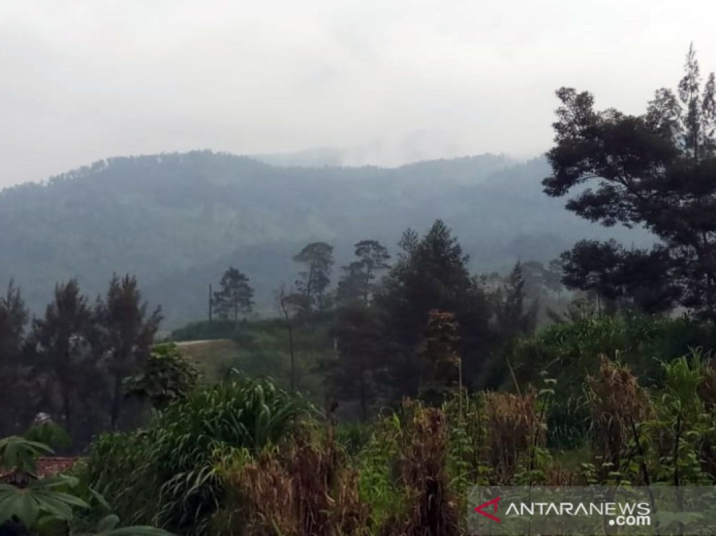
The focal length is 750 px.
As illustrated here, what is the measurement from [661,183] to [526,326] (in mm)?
13142

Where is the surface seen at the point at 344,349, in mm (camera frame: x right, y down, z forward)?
(-449, 2721, 25090)

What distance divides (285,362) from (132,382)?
97.6ft

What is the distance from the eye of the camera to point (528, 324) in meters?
26.6

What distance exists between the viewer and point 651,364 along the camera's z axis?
11.7 metres

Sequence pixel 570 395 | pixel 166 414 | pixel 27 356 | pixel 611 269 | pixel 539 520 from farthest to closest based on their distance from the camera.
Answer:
pixel 27 356 > pixel 611 269 > pixel 570 395 > pixel 166 414 > pixel 539 520

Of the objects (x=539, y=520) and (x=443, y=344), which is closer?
(x=539, y=520)

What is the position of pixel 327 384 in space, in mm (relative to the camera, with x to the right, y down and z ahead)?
(-1042, 3949, 25345)

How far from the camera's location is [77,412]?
27.8 m

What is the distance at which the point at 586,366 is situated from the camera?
12.1 metres

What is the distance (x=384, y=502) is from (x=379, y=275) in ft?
194

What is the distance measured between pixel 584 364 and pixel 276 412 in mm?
7354

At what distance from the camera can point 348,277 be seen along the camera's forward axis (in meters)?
52.2

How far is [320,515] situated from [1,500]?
1772 millimetres

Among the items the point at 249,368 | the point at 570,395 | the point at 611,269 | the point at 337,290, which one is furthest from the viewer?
the point at 337,290

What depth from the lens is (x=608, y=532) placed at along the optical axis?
11.4 feet

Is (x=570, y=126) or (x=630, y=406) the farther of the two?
(x=570, y=126)

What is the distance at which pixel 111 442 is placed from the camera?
24.9 feet

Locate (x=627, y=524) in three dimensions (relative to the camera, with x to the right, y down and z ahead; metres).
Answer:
(1.25, 1.20, 3.52)

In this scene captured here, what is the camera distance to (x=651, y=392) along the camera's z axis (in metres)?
5.52

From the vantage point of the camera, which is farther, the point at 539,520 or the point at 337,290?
the point at 337,290

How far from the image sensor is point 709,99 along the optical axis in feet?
52.7

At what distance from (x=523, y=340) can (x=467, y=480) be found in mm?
11751
